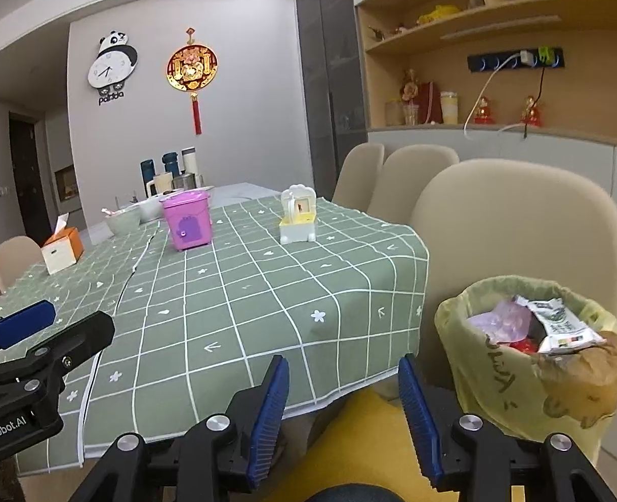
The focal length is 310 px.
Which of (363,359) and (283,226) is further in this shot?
(283,226)

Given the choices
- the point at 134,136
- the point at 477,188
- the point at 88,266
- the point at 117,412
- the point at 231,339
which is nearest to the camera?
the point at 117,412

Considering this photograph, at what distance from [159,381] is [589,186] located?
0.60m

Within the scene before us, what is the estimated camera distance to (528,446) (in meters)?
0.06

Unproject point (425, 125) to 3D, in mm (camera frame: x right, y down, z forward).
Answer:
(477, -543, 1181)

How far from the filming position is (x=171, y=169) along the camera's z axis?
4.246ft

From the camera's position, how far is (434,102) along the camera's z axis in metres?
1.40

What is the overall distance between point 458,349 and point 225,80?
233.2 centimetres

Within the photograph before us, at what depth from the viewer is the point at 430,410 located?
7.8 cm

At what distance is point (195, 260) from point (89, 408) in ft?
1.01

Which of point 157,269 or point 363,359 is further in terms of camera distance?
point 157,269

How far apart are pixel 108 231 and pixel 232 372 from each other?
965 millimetres

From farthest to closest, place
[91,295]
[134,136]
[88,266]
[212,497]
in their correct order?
[134,136] > [88,266] > [91,295] > [212,497]

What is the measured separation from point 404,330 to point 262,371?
21.8cm

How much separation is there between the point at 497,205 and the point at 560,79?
2.985ft

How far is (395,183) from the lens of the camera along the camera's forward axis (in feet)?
3.68

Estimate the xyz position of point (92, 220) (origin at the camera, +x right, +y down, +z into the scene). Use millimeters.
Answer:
(-1613, -274, 1925)

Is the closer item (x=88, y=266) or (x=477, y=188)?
(x=477, y=188)

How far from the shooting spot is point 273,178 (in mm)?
2384

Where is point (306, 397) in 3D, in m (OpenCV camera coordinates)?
(-0.003, 0.121, 0.241)

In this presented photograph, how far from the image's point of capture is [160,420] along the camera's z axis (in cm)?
18.8

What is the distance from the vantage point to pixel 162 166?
80.55 inches

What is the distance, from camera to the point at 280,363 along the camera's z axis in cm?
11.6
